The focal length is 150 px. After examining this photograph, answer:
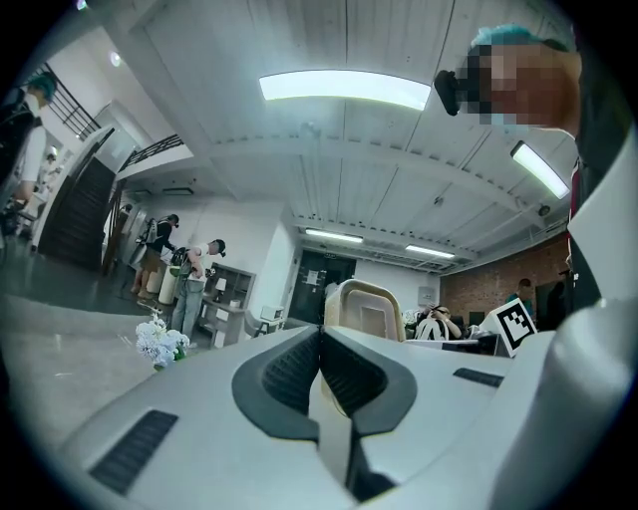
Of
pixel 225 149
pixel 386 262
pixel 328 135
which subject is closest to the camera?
pixel 328 135

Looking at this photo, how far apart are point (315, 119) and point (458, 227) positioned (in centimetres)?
347.4

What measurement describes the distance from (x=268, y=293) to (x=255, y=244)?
1075mm

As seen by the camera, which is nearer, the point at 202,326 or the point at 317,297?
the point at 202,326

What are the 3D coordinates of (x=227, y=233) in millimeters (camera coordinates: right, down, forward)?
(-1933, -428, 2894)

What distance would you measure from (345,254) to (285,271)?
79.32 inches

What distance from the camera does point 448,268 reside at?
13.853 feet

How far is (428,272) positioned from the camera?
4.593 m

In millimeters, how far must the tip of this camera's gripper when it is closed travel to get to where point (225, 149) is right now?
2750

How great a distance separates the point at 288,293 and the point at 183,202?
428.5 centimetres

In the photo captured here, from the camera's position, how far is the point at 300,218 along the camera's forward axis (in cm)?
384.7

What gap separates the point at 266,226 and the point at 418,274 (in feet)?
16.095

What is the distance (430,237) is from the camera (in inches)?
131.50

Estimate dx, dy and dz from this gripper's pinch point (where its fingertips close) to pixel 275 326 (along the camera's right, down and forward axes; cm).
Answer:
(-91.8, 146.6, 279.9)

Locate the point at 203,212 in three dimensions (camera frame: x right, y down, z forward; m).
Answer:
(-2.855, -1.020, 3.137)

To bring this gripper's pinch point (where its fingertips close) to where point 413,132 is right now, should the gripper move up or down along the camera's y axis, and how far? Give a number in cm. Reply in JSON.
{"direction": "up", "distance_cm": 143.7}

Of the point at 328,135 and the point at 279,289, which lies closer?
the point at 328,135

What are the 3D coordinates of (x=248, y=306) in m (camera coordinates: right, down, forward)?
(-1.230, 0.920, 2.415)

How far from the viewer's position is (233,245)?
2.793 metres

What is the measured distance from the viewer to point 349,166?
204.0cm

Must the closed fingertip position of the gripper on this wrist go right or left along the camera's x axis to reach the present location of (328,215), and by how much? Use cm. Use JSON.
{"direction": "right", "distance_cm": 21.1}

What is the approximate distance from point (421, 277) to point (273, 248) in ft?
15.667

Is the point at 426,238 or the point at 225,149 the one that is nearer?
the point at 225,149

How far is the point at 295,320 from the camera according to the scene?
4.878m

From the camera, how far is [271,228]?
9.436 feet

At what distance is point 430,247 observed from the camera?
3.487 meters

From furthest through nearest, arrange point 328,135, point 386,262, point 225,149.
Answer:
point 386,262, point 225,149, point 328,135
